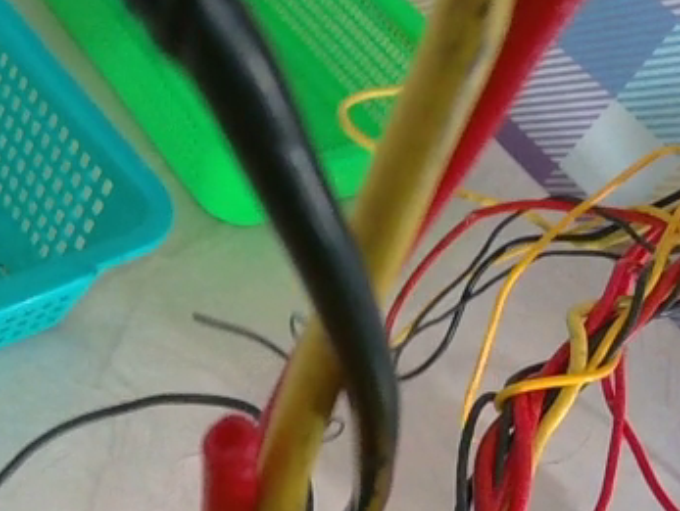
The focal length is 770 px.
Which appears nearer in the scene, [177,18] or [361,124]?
[177,18]

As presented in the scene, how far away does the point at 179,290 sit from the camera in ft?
1.596

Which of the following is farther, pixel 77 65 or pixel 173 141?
pixel 77 65

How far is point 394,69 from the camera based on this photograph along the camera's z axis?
2.166 feet

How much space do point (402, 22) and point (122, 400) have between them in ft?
1.295

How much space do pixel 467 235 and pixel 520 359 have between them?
120mm

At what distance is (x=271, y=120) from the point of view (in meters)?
0.045

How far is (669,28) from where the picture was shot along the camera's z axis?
720 millimetres

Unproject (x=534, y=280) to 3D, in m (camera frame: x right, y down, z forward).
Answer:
(0.160, 0.022, 0.653)

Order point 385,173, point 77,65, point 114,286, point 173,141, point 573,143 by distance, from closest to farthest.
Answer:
point 385,173 < point 114,286 < point 173,141 < point 77,65 < point 573,143

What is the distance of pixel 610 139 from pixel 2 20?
1.879 feet

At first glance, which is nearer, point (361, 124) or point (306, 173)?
point (306, 173)

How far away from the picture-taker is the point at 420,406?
0.507m

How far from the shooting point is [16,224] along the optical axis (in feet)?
1.463

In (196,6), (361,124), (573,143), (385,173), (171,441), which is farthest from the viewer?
(573,143)

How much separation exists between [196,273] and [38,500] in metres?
0.187

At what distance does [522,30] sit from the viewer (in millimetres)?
63

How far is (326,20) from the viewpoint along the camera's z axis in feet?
2.287

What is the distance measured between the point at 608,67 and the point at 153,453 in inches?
22.79

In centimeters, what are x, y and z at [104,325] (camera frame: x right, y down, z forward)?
(-13.9, 4.2, 44.5)

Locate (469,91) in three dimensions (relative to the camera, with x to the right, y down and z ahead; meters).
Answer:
(0.010, -0.013, 0.062)

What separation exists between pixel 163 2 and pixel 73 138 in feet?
1.282

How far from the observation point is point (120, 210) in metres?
0.393
